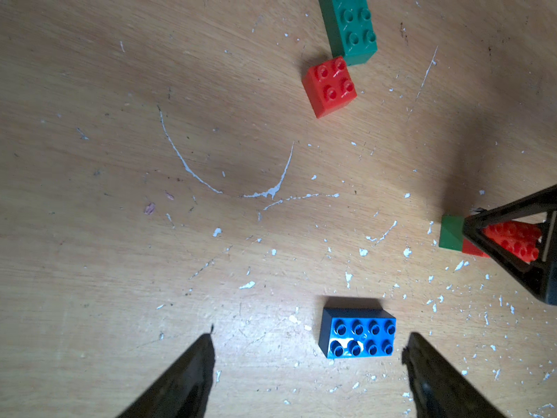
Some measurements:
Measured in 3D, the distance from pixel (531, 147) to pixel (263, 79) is 332 millimeters.
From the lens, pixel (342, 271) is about 209 millimeters away.
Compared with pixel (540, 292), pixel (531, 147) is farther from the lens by 142 millimeters.
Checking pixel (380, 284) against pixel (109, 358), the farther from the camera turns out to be pixel (380, 284).
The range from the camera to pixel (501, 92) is 244 millimeters.
